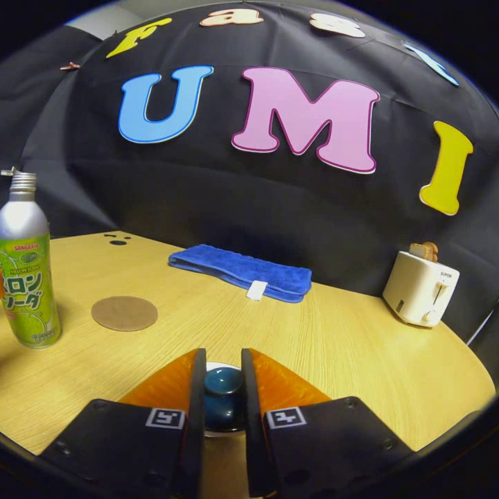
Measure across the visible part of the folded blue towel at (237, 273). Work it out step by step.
Real span ≈ 35.7 cm
Opposite edges: (169, 257), (309, 291)
Span in the image = √((309 - 169)² + (291 - 257)²) = 144 px
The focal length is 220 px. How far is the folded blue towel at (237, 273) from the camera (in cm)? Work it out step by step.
Depth = focal length × real span / span in the image = 220 × 35.7 / 144 = 54.5 cm
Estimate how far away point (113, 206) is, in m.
0.73
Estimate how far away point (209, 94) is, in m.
0.46
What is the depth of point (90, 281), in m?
0.36
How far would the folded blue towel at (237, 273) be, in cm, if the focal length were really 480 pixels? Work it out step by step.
Depth = focal length × real span / span in the image = 480 × 35.7 / 144 = 119.0 cm
